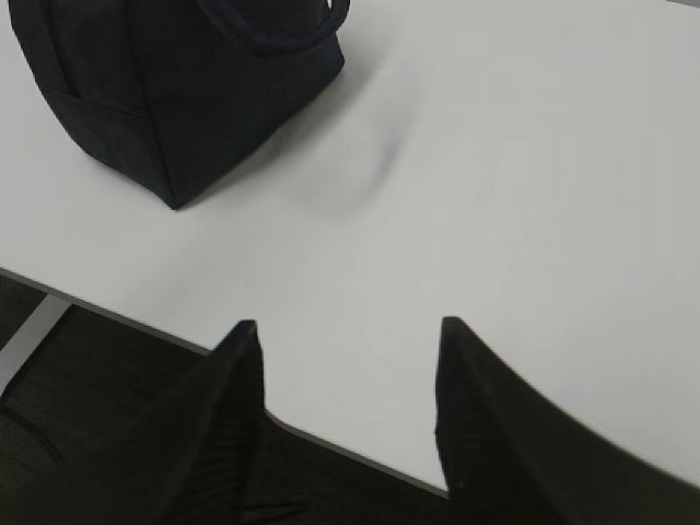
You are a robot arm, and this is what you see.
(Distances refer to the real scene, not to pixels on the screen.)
What's the as-the-crow-flies distance from pixel column 296, row 213 to pixel column 58, row 136? Answer: 237 mm.
In this picture, how far from the camera is pixel column 514, row 452? Answer: 72 mm.
Give the depth of pixel column 296, row 213 relative to the camera. Answer: 442 mm.
I want to know how far pixel column 13, row 455 is from pixel column 120, row 493. Answer: 1228 mm.
camera to pixel column 247, row 434 distance pls Answer: 102 mm.
Relative to the camera, is pixel column 419, row 200 nearer than pixel column 120, row 493? Answer: Nope.
